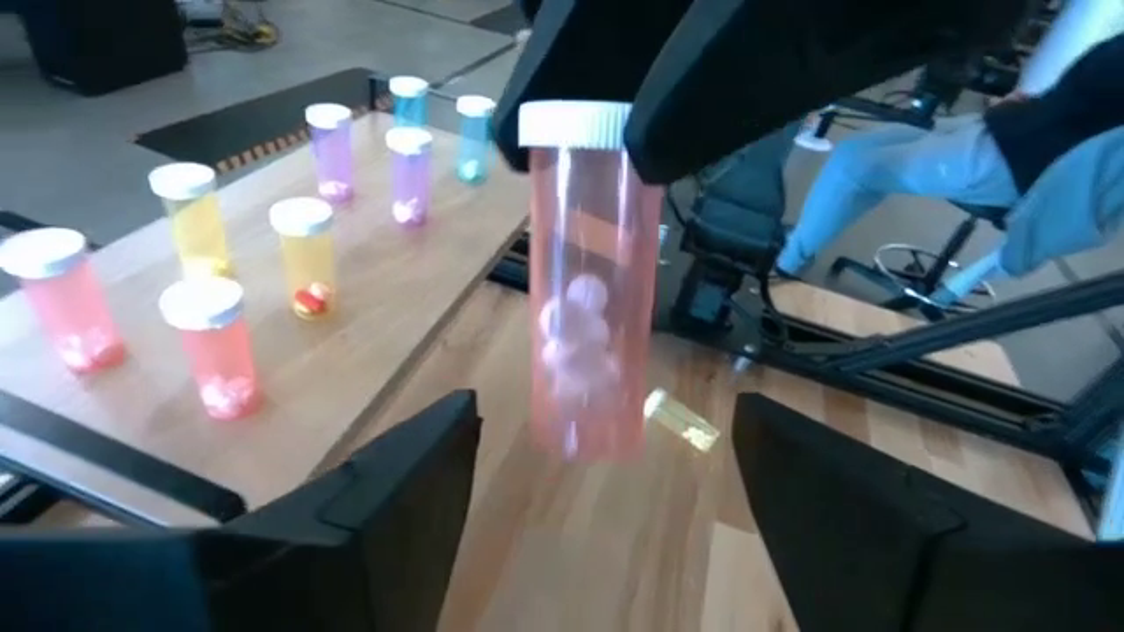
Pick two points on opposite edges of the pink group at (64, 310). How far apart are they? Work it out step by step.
True size ≈ 6.7 cm
Endpoints: (34, 228), (87, 373)
Apparent size = √((87 − 34)² + (373 − 228)²) = 154 px
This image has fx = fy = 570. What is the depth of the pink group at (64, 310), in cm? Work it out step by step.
Depth = focal length × true size / apparent size = 570 × 6.7 / 154 = 24.8 cm
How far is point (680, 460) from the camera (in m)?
0.46
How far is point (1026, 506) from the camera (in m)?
0.48
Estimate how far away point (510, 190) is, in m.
0.45
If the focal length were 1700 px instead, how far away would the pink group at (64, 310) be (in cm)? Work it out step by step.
Depth = focal length × true size / apparent size = 1700 × 6.7 / 154 = 74.0 cm
